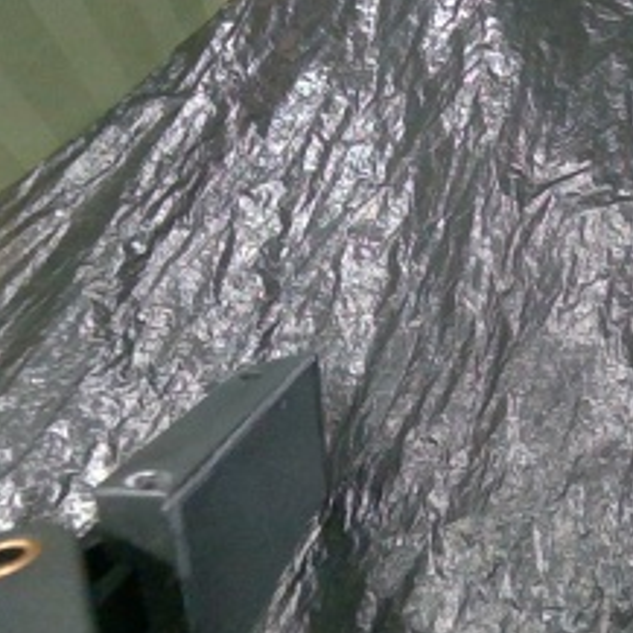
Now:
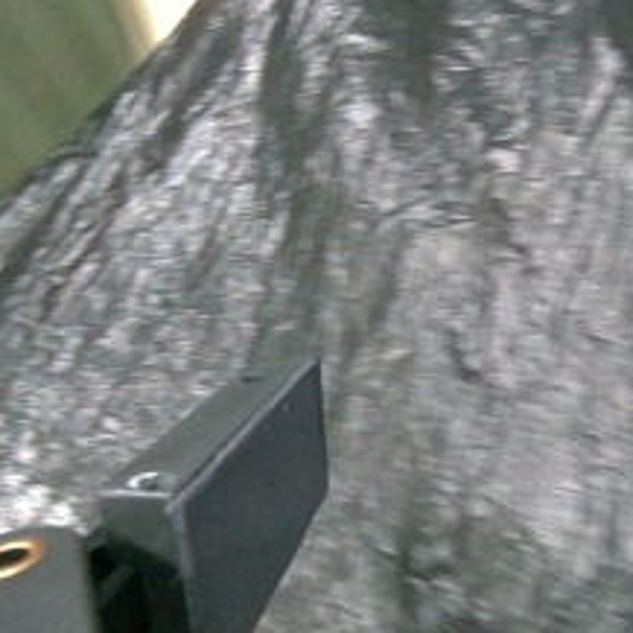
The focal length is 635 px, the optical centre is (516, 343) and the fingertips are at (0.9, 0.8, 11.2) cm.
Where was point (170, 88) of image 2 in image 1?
[273, 22]
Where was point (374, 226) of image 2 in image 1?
[523, 200]
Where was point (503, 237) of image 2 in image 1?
out of view
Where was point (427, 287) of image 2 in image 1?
[592, 278]
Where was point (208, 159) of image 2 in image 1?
[316, 111]
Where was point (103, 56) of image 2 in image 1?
out of view
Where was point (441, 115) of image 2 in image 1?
[598, 69]
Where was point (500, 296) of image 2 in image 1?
out of view
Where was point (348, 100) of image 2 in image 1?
[484, 47]
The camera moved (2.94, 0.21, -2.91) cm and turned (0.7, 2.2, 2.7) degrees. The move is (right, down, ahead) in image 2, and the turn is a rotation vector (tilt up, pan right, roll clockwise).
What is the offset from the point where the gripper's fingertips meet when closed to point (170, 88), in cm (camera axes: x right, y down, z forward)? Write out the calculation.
In image 1: (273, 22)
Lens distortion: small
Without the rotation = (273, 22) rotated by (-0.7, -2.2, -2.7) degrees = (231, 39)
Shift in x = 231 - 170 = 61 px
Pixels from centre = 231 - 516 = -285 px
Depth = (focal length · move right - pixels from centre · move ahead) / shift = (635 · 2.94 - (-285) · (-2.91)) / 61 = (1866.9 - 829.35) / 61 = 1037.55 / 61 = 17.0 cm
Right of the camera ≈ -9.4 cm
Down from the camera ≈ -6.9 cm
Offset = (right, down, depth) - fingertips = (-9.4, -6.9, 17.0) - (0.9, 0.8, 11.2) = (-10.3, -7.7, 5.8) cm
If I closed now, would that point be between the fingertips? no
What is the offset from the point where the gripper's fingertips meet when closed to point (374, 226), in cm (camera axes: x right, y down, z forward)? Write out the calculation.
In image 1: (523, 200)
Lens distortion: small
Without the rotation = (523, 200) rotated by (-0.7, -2.2, -2.7) degrees = (492, 208)
Shift in x = 492 - 374 = 118 px
Pixels from centre = 492 - 516 = -24 px
Depth = (focal length · move right - pixels from centre · move ahead) / shift = (635 · 2.94 - (-24) · (-2.91)) / 118 = (1866.9 - 69.84) / 118 = 1797.06 / 118 = 15.2 cm
Right of the camera = (x - centre x) · depth / focal length = (374 - 516) · 15.2 / 635 = -3.4 cm
Down from the camera = (y - centre y) · depth / focal length = (226 - 343) · 15.2 / 635 = -2.8 cm
Offset = (right, down, depth) - fingertips = (-3.4, -2.8, 15.2) - (0.9, 0.8, 11.2) = (-4.3, -3.6, 4.0) cm
If I closed now, would that point be between the fingertips? no
